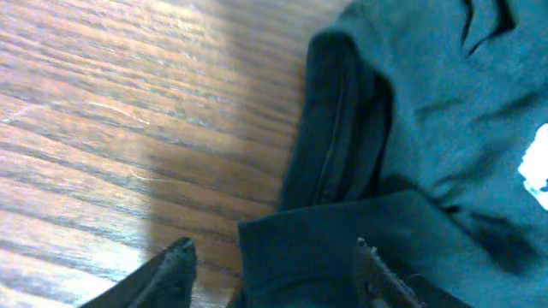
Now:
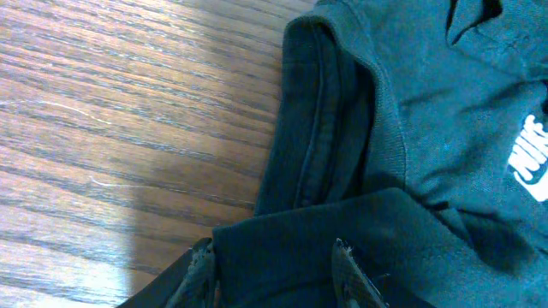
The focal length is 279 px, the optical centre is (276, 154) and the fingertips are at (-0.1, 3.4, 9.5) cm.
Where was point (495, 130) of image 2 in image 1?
[507, 139]
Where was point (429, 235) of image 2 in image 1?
[443, 236]
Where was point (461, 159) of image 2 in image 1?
[473, 166]
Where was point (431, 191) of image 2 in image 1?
[444, 194]
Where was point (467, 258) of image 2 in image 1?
[480, 259]
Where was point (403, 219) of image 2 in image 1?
[420, 220]
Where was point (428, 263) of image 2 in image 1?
[445, 261]
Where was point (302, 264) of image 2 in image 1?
[321, 259]
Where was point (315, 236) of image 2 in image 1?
[334, 232]
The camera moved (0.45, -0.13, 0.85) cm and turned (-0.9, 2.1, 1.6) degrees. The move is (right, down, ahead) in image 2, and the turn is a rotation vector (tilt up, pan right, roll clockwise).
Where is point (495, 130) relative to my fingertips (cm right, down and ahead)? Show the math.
Match in image 1: (507, 139)
Lens distortion: small
With the camera's turn undone = (507, 139) rotated by (0.9, -2.1, -1.6) degrees = (490, 129)
Disparity in x = 490 - 495 = -5 px, too small to triangulate
Depth by eye ~ 11.5 cm
Right of the camera = (x - centre x) * depth / focal length = (495 - 276) * 11.5 / 279 = 9.0 cm
Down from the camera = (y - centre y) * depth / focal length = (130 - 154) * 11.5 / 279 = -1.0 cm
Offset = (right, down, depth) - fingertips = (9.0, -1.0, 11.5) - (-0.1, 3.4, 9.5) = (9.1, -4.4, 2.0) cm
Between the fingers? no
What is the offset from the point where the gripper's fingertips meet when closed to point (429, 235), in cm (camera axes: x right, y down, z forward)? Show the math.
Match in image 1: (443, 236)
Lens distortion: small
With the camera's turn undone = (443, 236) rotated by (0.9, -2.1, -1.6) degrees = (431, 225)
Disparity in y = 225 - 235 = -10 px
Pixels from centre = 225 - 154 = 71 px
Depth = (focal length * move down - pixels from centre * move ahead) / disparity = (279 * (-0.13) - 71 * 0.85) / (-10) = (-36.27 - 60.35) / (-10) = -96.62 / (-10) = 9.7 cm
Right of the camera = (x - centre x) * depth / focal length = (429 - 276) * 9.7 / 279 = 5.3 cm
Down from the camera = (y - centre y) * depth / focal length = (235 - 154) * 9.7 / 279 = 2.8 cm
Offset = (right, down, depth) - fingertips = (5.3, 2.8, 9.7) - (-0.1, 3.4, 9.5) = (5.4, -0.6, 0.2) cm
Between the fingers? no
